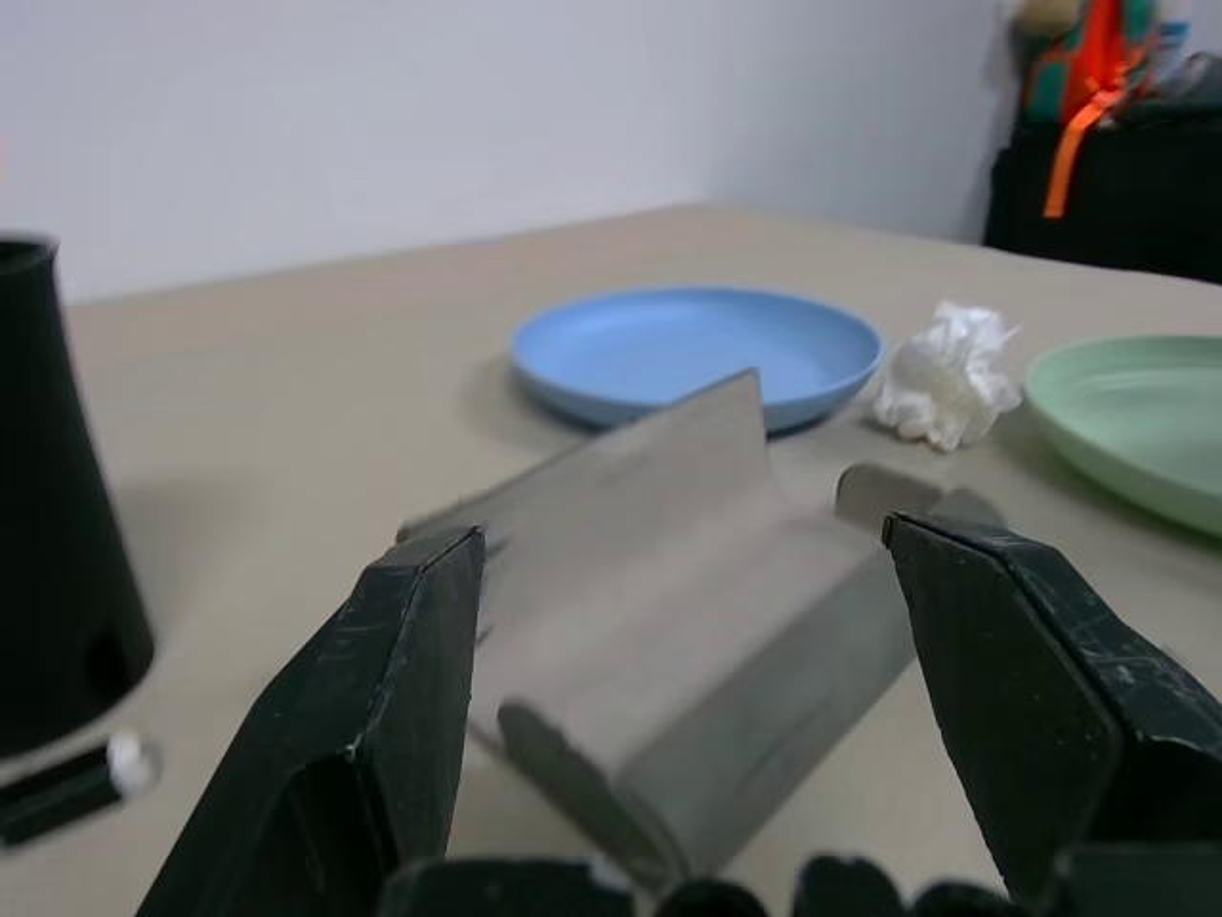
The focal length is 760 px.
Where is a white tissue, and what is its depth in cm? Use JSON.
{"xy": [944, 396], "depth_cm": 31.6}
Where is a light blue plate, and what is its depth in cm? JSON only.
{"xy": [799, 348], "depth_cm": 41.8}
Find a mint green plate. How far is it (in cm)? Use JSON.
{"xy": [1127, 405], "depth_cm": 35.4}
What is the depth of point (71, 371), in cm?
18.1
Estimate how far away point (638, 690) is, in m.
0.205
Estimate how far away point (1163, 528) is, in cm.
26.2
